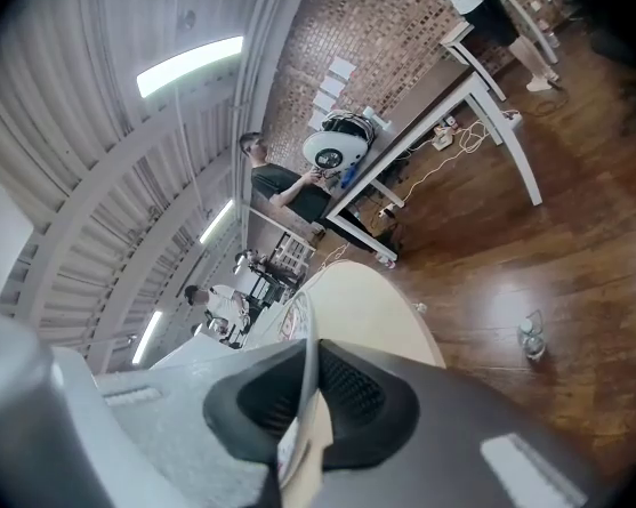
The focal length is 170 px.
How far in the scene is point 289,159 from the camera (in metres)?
2.947

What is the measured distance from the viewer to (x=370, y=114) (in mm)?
783

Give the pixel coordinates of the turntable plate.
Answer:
(304, 311)

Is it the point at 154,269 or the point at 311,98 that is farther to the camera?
the point at 154,269

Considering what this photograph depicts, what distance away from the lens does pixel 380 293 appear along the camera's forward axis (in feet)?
0.838

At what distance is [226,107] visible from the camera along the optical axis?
210.2cm

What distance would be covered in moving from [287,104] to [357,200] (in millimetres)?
1968

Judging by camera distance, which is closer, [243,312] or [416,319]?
[416,319]

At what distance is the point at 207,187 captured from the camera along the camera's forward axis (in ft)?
8.481

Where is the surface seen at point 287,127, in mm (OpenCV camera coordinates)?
(-488, -2041, 2413)

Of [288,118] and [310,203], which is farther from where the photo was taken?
[288,118]

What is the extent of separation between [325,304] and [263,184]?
1.088 meters

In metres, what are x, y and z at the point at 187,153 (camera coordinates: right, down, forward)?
(-1.539, -1.207, 1.604)

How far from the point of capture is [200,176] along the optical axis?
2542mm

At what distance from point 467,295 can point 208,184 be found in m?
3.539

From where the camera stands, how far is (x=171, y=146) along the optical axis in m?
1.631

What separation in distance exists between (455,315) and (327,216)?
0.951 m

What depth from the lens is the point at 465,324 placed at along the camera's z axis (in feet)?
2.048
